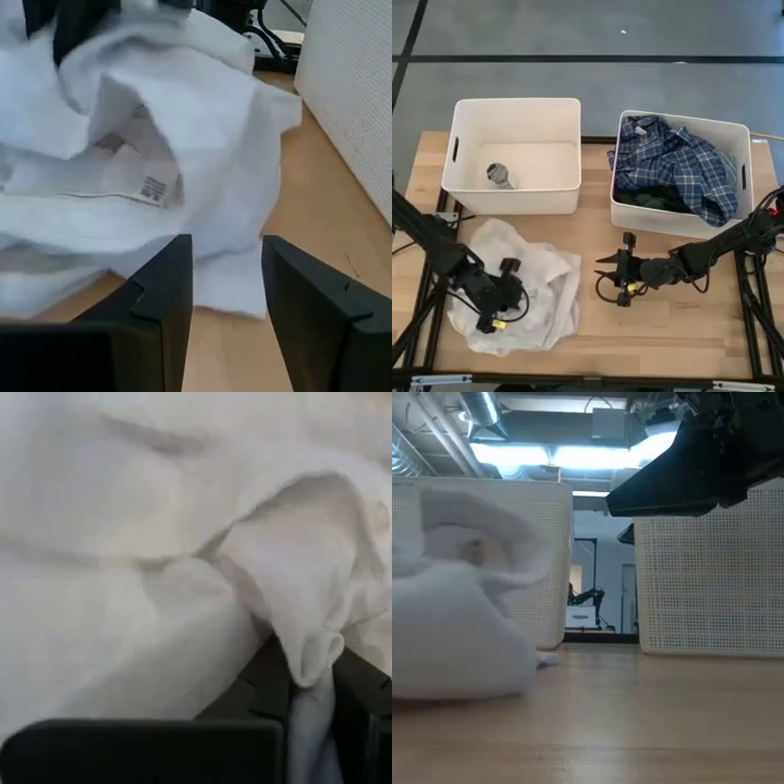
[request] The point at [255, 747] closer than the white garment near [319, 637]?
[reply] yes
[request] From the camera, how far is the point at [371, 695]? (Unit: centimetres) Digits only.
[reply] 6.1
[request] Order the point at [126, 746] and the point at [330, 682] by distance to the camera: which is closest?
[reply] point at [126, 746]
